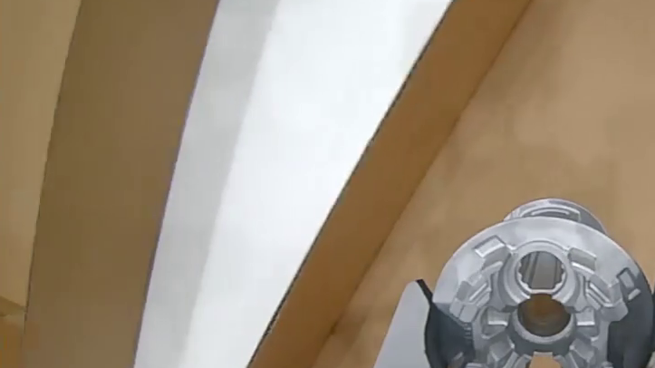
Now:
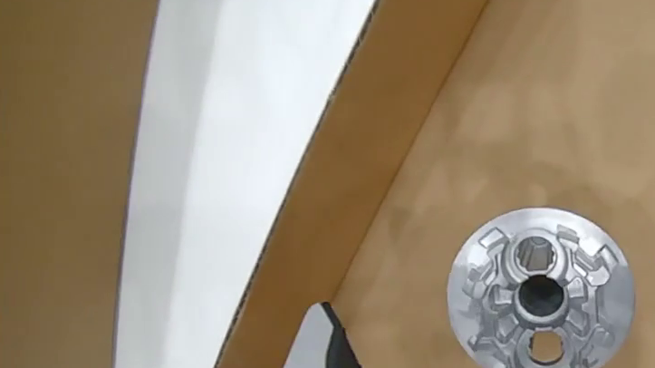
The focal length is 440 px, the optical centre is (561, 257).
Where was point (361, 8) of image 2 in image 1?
[385, 60]
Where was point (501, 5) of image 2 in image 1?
[504, 65]
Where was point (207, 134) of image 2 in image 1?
[242, 161]
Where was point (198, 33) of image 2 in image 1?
[240, 74]
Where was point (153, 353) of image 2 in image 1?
[173, 354]
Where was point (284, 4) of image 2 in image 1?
[318, 53]
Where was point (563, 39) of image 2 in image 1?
[555, 94]
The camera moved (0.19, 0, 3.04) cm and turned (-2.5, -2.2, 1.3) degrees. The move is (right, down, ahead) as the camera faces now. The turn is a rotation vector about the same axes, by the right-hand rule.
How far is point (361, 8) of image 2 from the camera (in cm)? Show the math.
Match in image 1: (385, 60)
Lens distortion: too large to triangulate
Depth ≈ 16.5 cm
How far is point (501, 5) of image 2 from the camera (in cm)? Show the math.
Match in image 1: (504, 65)
Lens distortion: too large to triangulate
Depth ≈ 15.8 cm
